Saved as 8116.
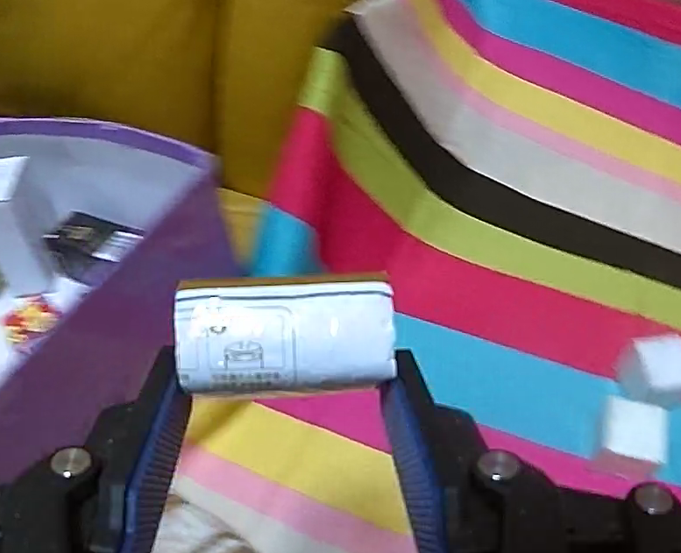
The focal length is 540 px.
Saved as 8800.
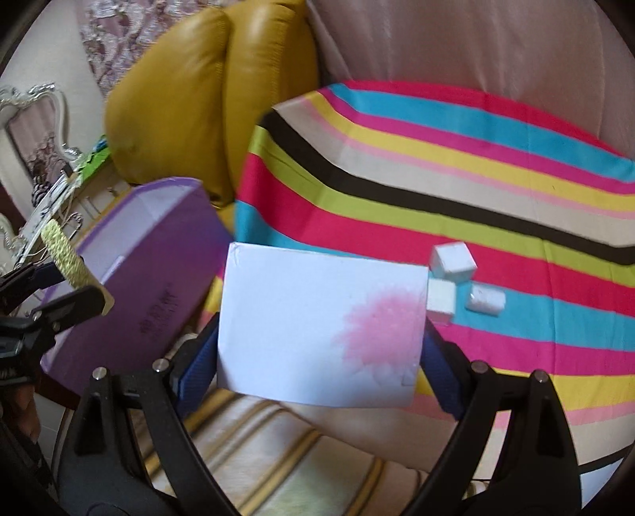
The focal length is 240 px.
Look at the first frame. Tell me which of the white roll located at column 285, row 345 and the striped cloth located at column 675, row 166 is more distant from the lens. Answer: I think the striped cloth.
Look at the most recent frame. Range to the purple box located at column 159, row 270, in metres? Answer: Approximately 0.224m.
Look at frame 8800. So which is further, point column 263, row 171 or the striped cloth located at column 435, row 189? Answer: I'd go with the striped cloth located at column 435, row 189.
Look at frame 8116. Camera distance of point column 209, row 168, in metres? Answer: Approximately 0.274m.
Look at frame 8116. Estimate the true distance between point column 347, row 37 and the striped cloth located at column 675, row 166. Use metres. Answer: Just about 0.356m.
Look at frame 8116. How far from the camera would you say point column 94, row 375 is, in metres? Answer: Close to 0.223m.
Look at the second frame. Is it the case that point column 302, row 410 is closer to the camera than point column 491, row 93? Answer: Yes.
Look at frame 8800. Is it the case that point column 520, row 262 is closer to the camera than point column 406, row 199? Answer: Yes.
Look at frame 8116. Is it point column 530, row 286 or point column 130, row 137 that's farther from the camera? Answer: Point column 530, row 286 is the more distant one.
